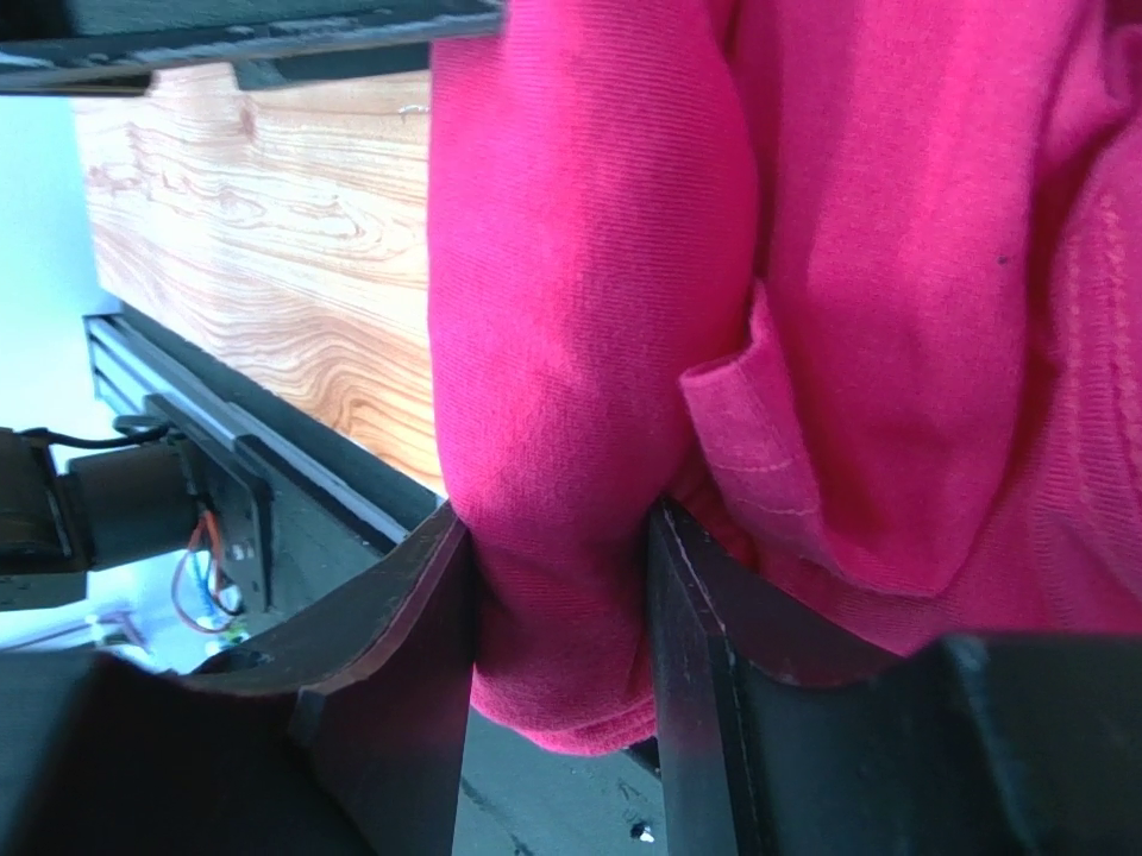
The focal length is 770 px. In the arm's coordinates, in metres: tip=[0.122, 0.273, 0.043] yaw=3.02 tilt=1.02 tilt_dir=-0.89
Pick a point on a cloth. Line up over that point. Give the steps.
Cloth: pixel (883, 322)
Going straight down, the gripper lands at: (668, 479)
Error right in the image ~ 0.053 m
Error up in the image ~ 0.041 m
Image right, in the arm's axes = (cos(yaw), sin(yaw)) = (cos(3.02), sin(3.02)) = (-0.993, 0.121)
Image up, in the arm's axes = (-sin(yaw), cos(yaw)) = (-0.121, -0.993)
Move = error right * image right + error up * image up = 0.053 * (-0.993, 0.121) + 0.041 * (-0.121, -0.993) = (-0.058, -0.034) m
Target = tip + move = (0.122, 0.273) + (-0.058, -0.034) = (0.064, 0.239) m
Length of the move = sqrt((-0.058)**2 + (-0.034)**2) = 0.067 m
Lined up before the move (within 0.02 m)? 0.067 >= 0.02, so no
